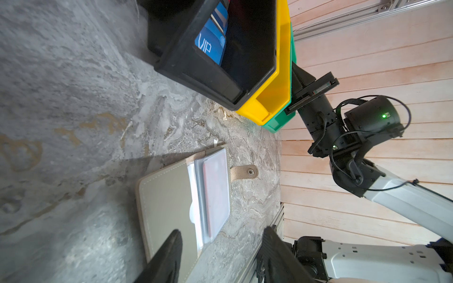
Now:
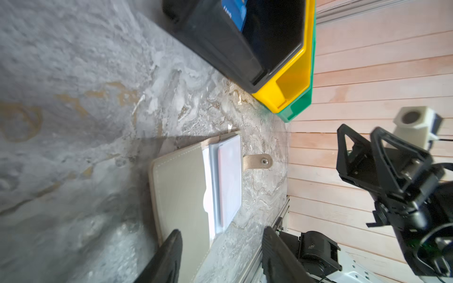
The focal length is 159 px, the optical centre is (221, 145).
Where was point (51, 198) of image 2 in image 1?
[48, 217]
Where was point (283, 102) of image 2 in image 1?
[267, 115]
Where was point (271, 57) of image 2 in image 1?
[249, 79]
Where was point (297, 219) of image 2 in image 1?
[292, 226]
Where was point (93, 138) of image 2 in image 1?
[85, 162]
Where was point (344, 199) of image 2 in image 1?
[336, 204]
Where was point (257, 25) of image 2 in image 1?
[236, 51]
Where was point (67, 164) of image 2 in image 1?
[63, 187]
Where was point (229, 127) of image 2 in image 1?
[215, 142]
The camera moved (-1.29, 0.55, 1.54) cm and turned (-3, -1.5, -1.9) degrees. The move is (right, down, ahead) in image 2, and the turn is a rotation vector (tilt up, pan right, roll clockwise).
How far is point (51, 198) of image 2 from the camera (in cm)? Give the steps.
In image 1: (48, 217)
Lens distortion: small, but non-square pixels can throw off triangulation
Estimated depth ≈ 7.0 cm
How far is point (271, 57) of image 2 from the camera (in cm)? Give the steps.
In image 1: (249, 79)
Lens distortion: small, but non-square pixels can throw off triangulation
Estimated depth ≈ 16.9 cm
